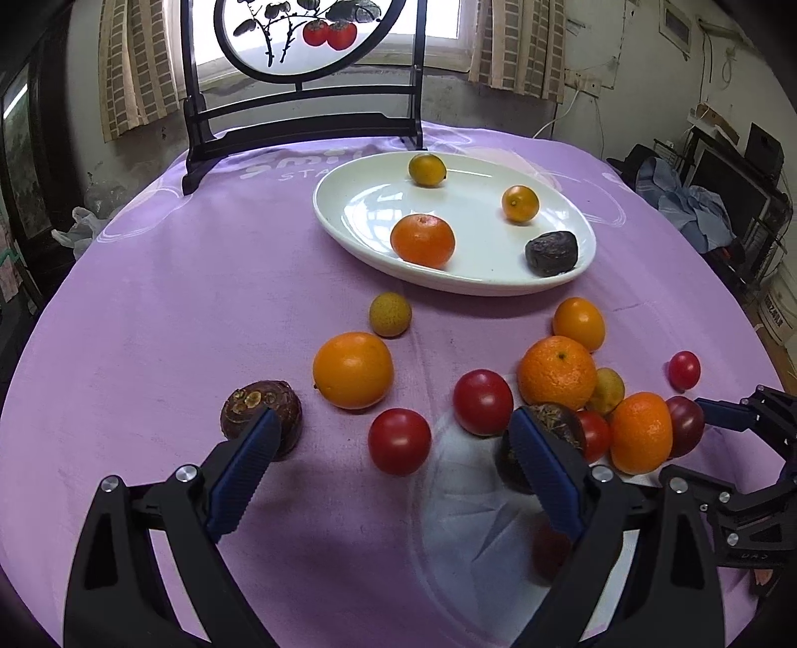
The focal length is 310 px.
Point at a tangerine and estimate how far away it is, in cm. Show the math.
Position in the image: (422, 241)
Opposite edges: (391, 231), (455, 248)
Apparent span = √((455 − 391)² + (248 − 231)²) = 66 px
Physical span ≈ 4.3 cm
Distance from the camera = focal length × physical span ÷ apparent span = 310 × 4.3 ÷ 66 = 20.2 cm
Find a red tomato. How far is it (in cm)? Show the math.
Position in the image: (399, 440)
Opposite edges: (367, 442), (431, 442)
Apparent span = 431 − 367 = 64 px
Physical span ≈ 2.7 cm
Distance from the camera = focal length × physical span ÷ apparent span = 310 × 2.7 ÷ 64 = 13.1 cm
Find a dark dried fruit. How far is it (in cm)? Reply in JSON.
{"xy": [552, 252], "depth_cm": 20.3}
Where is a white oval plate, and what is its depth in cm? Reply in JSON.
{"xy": [348, 210], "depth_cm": 26.4}
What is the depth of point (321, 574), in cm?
9.7
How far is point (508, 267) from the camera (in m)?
0.224
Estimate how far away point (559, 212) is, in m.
0.270
